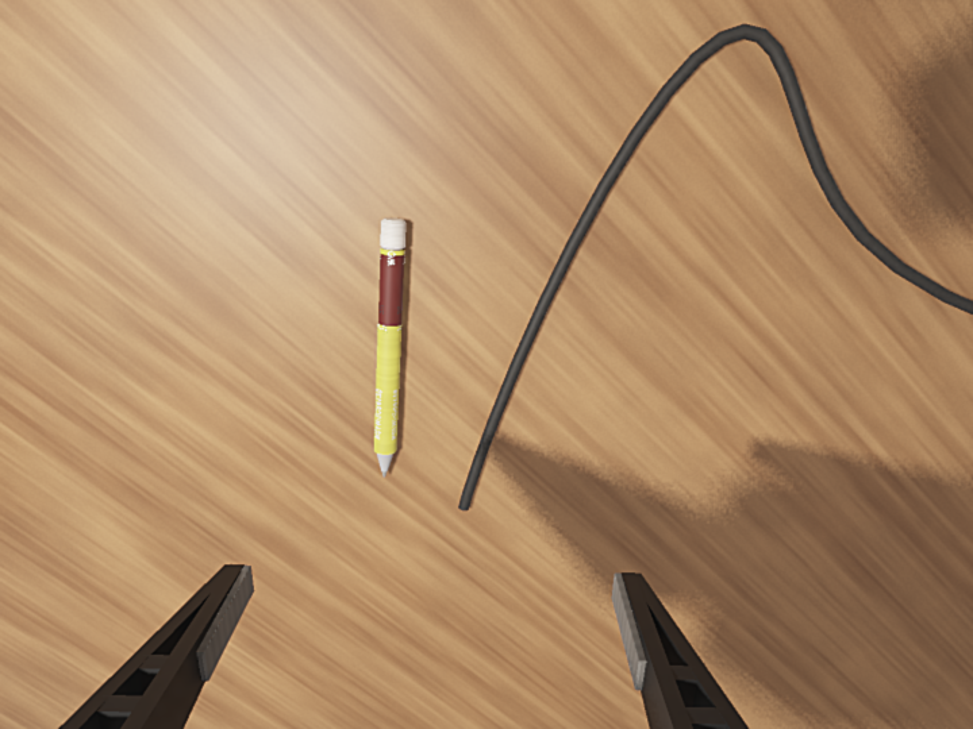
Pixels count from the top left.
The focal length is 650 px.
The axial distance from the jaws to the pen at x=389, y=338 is 4.6 in.
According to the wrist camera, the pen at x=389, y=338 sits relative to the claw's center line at 0.7 in up.
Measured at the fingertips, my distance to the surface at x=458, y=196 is 5.6 in.
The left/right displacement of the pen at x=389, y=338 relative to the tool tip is 1.0 in to the left.
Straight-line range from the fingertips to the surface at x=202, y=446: 6.5 in.
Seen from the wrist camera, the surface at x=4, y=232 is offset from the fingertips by 6.5 in to the left.
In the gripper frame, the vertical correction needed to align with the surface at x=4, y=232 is 2.1 in up.
